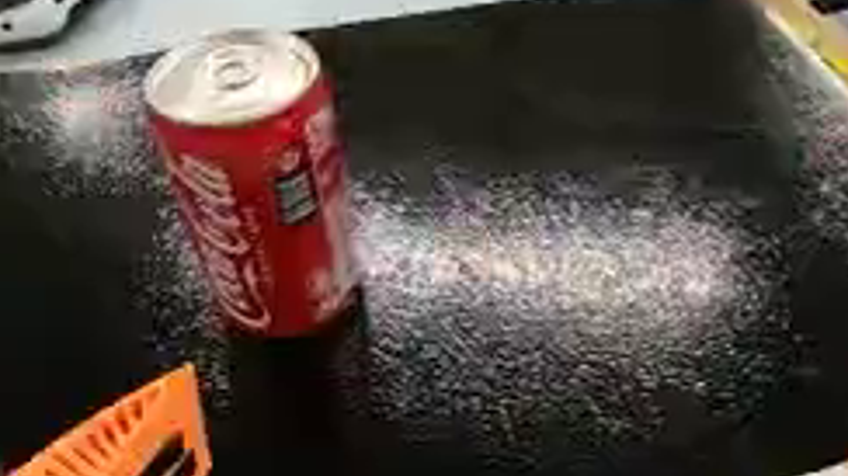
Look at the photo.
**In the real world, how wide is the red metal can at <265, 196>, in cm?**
5.5 cm

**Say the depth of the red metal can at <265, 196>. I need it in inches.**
10.6 in

